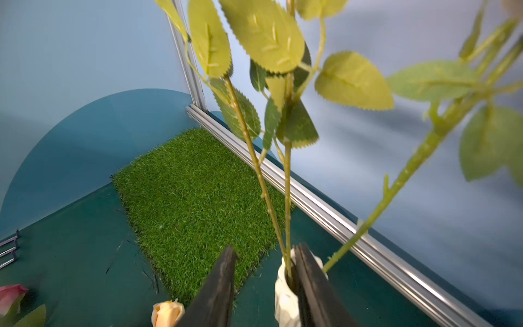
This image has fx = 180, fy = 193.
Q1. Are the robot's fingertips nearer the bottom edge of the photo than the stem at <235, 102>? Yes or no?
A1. yes

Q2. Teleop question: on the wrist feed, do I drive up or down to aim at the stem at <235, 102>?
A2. up

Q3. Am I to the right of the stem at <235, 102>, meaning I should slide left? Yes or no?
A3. yes

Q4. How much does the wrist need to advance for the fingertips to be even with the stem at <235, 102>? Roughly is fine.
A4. 7 cm

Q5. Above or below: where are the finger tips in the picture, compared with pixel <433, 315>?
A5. above

